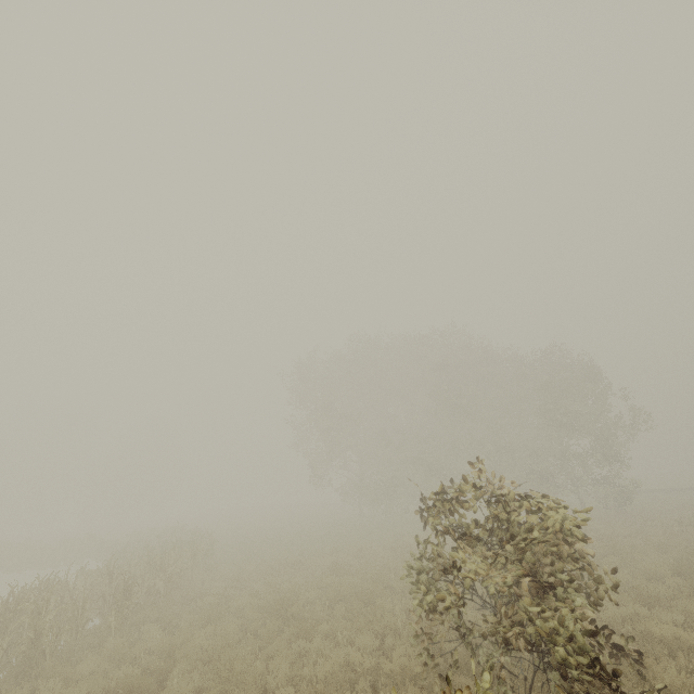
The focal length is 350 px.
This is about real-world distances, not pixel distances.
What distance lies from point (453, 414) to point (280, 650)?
2212 centimetres

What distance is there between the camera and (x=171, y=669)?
7.70 m

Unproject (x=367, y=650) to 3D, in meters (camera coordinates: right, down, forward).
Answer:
(0.43, 6.52, 7.46)

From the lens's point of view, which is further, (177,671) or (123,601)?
(123,601)

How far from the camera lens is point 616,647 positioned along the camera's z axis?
5.23m

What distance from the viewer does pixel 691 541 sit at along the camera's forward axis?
46.7 ft

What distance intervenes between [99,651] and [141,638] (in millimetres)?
1026

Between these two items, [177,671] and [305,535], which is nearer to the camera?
[177,671]

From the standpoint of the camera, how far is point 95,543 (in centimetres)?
2608

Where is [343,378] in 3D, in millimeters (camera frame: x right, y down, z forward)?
(-359, 3025, 32812)

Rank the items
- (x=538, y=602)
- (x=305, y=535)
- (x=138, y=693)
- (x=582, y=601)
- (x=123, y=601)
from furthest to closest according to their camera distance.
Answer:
1. (x=305, y=535)
2. (x=123, y=601)
3. (x=138, y=693)
4. (x=538, y=602)
5. (x=582, y=601)

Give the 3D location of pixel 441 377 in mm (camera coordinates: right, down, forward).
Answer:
(7656, 2494, 28000)

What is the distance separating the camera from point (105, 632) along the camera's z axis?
966cm

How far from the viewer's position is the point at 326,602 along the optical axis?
1073 centimetres

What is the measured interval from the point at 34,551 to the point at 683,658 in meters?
33.5

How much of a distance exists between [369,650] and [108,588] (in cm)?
953

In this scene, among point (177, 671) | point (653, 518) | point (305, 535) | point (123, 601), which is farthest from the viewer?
point (305, 535)

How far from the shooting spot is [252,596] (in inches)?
449

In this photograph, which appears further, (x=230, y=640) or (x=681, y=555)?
(x=681, y=555)

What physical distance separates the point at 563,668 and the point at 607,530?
17.3 meters
